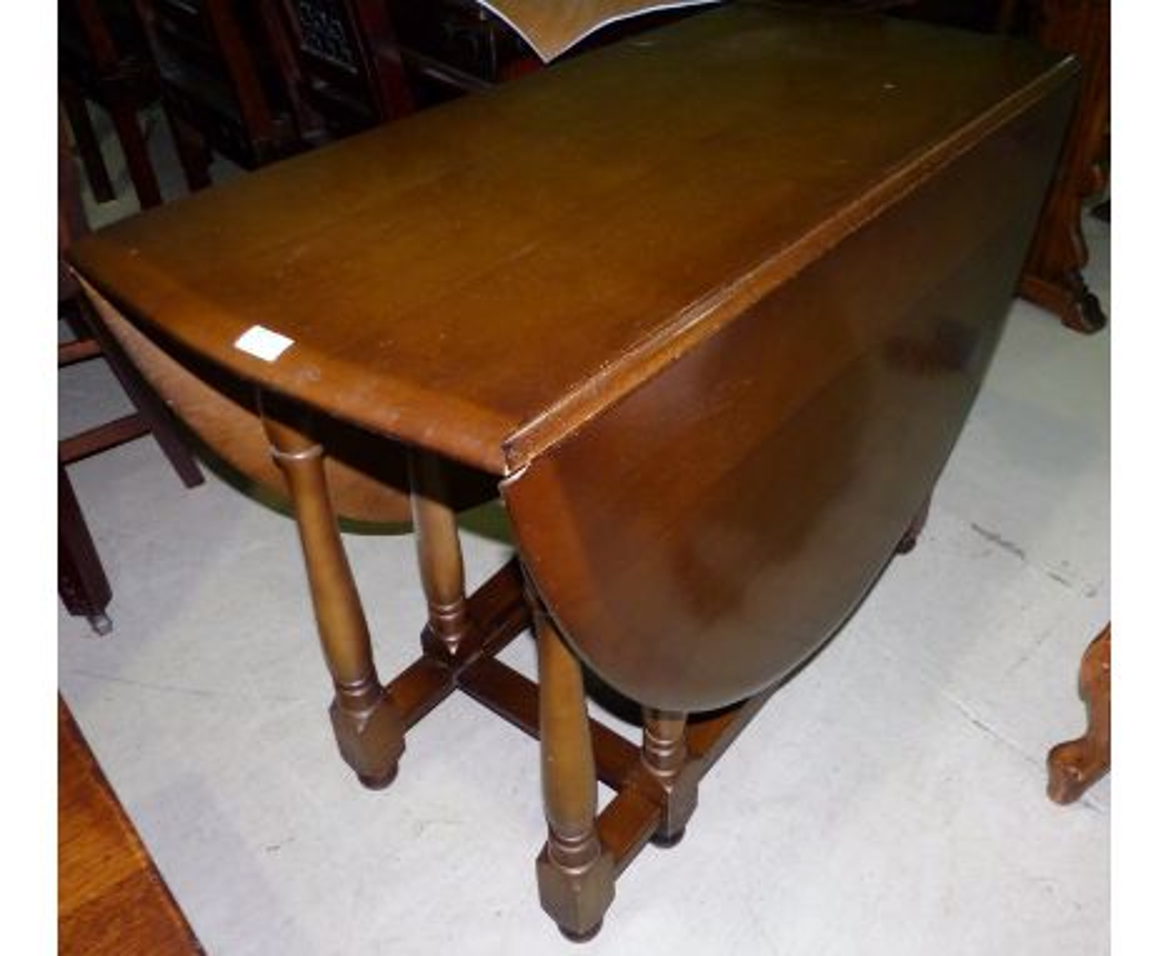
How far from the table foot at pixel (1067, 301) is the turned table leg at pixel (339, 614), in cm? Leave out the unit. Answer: 185
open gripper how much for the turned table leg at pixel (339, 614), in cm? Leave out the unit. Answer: 6
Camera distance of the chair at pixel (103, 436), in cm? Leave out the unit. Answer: 294
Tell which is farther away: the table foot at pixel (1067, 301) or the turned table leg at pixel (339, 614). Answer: table foot
